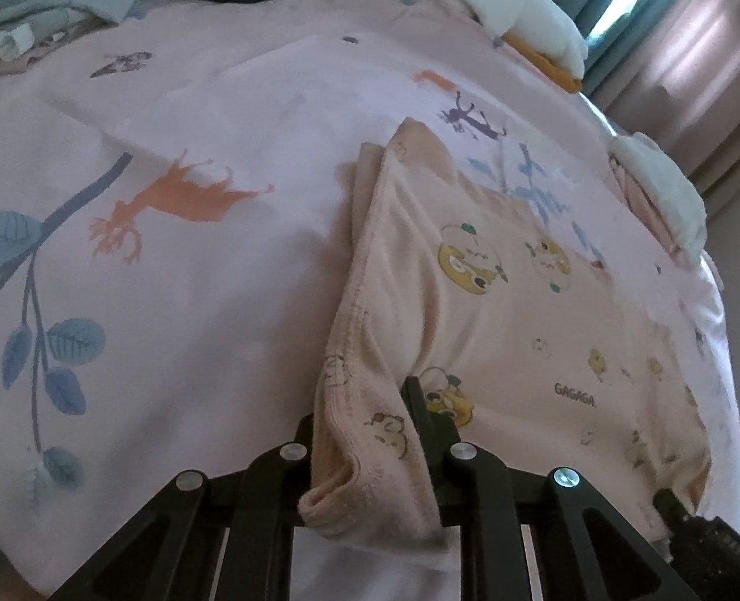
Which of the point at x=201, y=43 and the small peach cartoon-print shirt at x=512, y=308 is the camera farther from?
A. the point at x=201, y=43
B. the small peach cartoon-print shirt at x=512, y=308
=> A
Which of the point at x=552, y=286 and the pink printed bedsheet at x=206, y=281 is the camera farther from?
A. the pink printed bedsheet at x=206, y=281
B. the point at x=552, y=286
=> B
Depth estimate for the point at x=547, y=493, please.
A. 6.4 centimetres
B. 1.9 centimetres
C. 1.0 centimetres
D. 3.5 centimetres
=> A
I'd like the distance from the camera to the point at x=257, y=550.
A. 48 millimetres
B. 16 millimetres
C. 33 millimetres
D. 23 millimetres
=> A
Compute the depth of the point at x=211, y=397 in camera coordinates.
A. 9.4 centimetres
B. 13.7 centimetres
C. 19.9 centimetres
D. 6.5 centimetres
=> A
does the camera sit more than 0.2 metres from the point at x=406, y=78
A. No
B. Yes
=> B
